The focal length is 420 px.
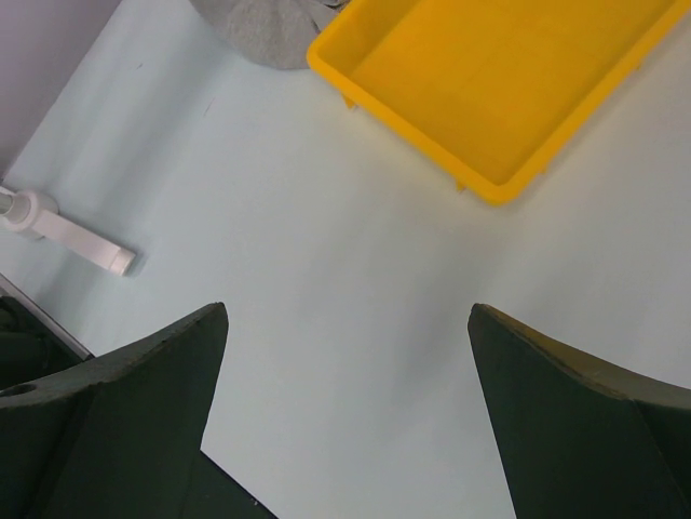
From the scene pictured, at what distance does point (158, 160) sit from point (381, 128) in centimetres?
27.9

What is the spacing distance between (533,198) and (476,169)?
5.9cm

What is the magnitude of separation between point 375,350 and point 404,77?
285 millimetres

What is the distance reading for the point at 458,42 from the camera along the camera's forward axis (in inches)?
17.23

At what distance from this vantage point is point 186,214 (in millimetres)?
485

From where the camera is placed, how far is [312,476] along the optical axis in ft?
1.250

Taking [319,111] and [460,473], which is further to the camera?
[319,111]

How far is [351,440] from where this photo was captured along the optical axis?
1.242 ft

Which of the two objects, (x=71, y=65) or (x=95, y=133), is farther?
(x=71, y=65)

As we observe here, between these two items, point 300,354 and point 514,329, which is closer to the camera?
point 514,329

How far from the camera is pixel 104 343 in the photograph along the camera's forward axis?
1.560ft

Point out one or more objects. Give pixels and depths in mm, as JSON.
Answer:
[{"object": "tabletop", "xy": [324, 249], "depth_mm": 428}, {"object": "tray", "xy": [507, 76], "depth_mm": 415}]

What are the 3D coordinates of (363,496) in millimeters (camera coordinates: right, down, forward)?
(11, 204, 365)

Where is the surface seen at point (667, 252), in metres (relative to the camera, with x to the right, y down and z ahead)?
(0.261, -0.008, 0.343)

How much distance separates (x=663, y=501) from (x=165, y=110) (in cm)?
59.2

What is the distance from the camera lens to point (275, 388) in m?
0.409

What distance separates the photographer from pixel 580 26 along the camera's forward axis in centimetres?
40.6

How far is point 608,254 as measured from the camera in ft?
1.165
